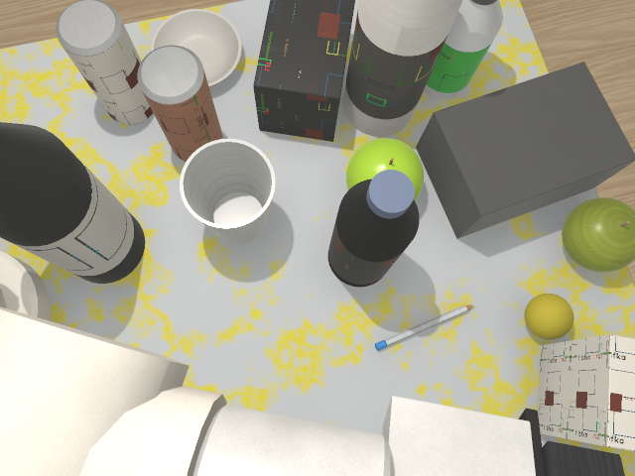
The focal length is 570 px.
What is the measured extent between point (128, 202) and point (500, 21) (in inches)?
15.29

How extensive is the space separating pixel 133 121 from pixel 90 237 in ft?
0.61

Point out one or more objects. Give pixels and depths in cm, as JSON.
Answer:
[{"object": "cup", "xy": [229, 188], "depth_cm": 55.6}, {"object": "box", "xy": [522, 149], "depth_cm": 50.8}, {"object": "ball", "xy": [549, 316], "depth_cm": 51.0}]

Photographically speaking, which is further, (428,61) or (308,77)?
(308,77)

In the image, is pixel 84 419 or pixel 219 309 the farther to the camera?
pixel 219 309

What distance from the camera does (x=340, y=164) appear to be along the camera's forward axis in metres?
0.58

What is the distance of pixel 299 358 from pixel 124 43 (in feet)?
1.04

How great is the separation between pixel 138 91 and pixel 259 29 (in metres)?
0.16

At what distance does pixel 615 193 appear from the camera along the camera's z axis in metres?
1.42

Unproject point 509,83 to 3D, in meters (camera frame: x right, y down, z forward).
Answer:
(0.207, -0.167, 0.614)

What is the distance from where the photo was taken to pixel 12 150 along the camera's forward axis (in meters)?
0.33

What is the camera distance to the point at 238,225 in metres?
0.46

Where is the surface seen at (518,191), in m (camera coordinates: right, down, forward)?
(0.176, -0.040, 0.497)

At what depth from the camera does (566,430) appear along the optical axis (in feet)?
1.53

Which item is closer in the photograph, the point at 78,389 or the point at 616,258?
the point at 78,389

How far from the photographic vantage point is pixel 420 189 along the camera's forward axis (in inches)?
20.94

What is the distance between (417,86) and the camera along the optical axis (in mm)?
505

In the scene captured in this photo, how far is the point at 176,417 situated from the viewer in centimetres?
22.3
